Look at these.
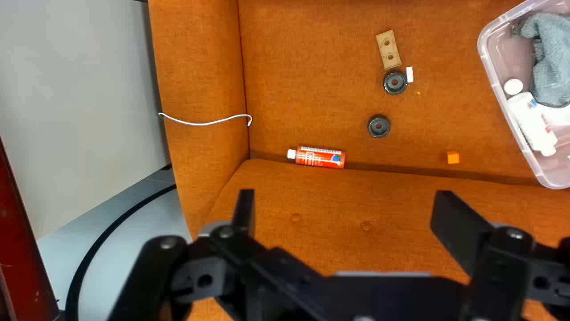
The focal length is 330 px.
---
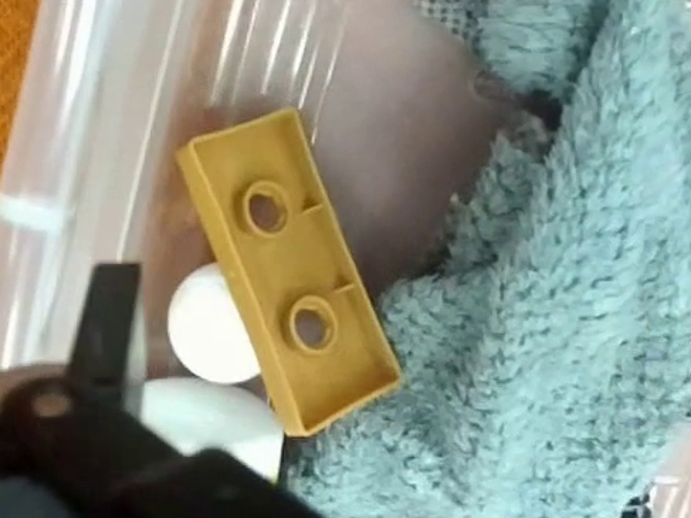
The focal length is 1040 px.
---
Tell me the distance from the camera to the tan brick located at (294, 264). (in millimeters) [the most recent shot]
approximately 301 mm
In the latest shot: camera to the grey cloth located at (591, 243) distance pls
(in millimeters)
approximately 275 mm
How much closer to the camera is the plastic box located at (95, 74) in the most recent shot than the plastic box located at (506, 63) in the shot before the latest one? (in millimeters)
592 mm
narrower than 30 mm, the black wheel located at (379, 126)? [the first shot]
no
